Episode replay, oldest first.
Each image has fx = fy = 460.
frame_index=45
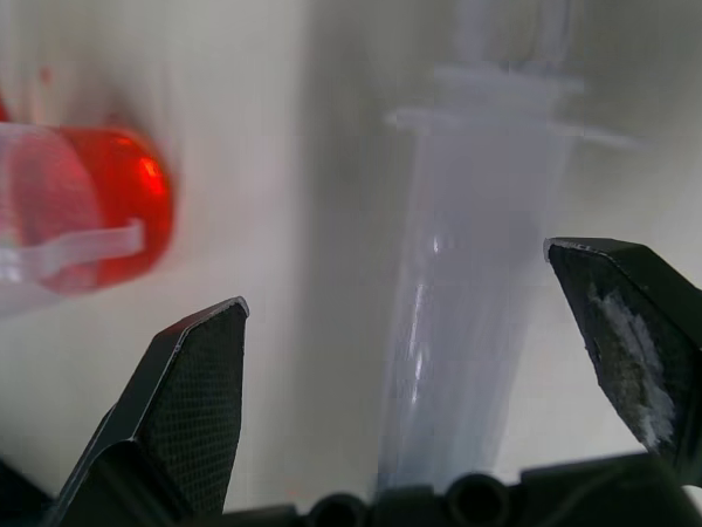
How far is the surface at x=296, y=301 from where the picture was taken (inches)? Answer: 6.8 inches
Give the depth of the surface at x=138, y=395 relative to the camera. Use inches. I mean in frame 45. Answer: 2.6 inches
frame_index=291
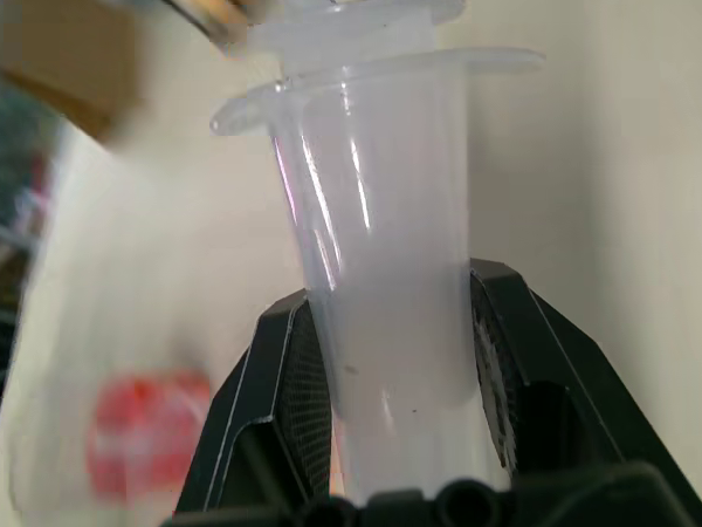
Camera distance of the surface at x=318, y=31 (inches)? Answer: 3.1 inches
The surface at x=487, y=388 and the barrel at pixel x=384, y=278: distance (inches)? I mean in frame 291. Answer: 1.0 inches
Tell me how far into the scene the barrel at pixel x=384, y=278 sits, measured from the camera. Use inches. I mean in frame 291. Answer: 3.2 inches
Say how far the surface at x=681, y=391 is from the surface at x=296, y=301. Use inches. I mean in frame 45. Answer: 5.1 inches
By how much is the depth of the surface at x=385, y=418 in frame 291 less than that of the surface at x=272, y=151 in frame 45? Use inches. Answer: 3.2 inches
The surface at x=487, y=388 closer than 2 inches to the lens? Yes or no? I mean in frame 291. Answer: no
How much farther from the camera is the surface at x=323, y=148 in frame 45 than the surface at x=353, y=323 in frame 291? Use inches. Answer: 3.0 inches
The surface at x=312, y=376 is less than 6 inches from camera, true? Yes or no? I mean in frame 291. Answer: yes
